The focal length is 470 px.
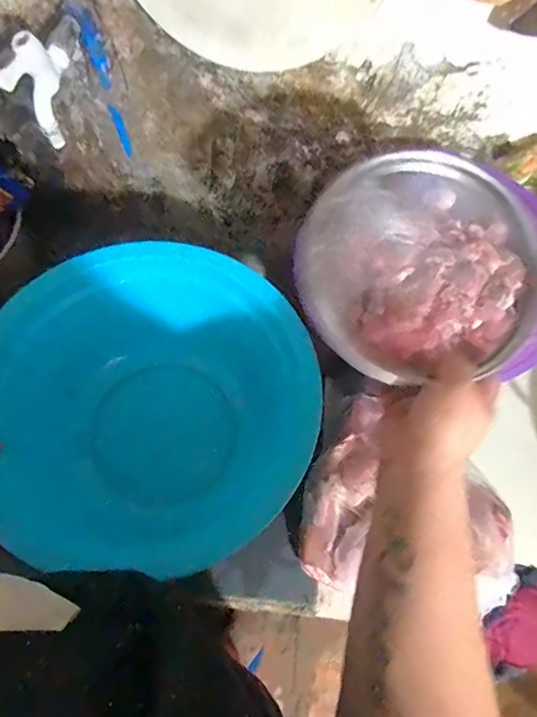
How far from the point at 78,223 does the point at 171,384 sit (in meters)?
0.354

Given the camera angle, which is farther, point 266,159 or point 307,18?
point 266,159

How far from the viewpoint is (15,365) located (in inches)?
23.10

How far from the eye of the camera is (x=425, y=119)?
0.670 metres

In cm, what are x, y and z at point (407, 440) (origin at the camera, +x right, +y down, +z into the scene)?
(10.5, 6.4, 36.9)

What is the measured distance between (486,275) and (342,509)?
0.322 m

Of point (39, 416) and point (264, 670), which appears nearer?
point (39, 416)

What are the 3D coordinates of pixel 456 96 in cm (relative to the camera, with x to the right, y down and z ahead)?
(23.3, -32.5, 63.7)

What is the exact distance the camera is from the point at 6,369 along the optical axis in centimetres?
58.2

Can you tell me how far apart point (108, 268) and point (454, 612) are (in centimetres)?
50.6

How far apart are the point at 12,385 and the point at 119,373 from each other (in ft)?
0.448

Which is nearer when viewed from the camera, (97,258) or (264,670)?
(97,258)

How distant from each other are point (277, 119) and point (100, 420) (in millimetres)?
481

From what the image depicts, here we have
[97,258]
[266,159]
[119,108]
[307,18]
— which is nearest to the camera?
[307,18]

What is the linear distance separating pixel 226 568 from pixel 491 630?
13.01 inches

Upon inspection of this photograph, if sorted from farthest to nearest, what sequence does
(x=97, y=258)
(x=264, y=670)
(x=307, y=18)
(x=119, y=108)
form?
(x=264, y=670)
(x=119, y=108)
(x=97, y=258)
(x=307, y=18)

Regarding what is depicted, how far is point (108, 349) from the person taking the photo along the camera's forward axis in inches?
25.16

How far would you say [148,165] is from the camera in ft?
2.407

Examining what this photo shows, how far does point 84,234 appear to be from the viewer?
0.823m

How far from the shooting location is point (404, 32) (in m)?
0.571

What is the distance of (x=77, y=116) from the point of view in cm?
68.1

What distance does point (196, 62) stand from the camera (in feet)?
1.993

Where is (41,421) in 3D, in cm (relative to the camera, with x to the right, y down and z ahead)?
(-30.9, 8.7, 61.9)
